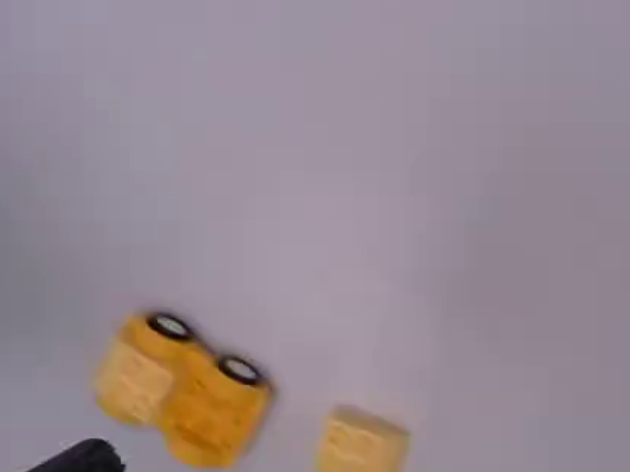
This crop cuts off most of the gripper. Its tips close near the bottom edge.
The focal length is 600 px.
Estimate the straight-line distance from the gripper tips to the paler yellow block near (363, 449). 0.255 metres
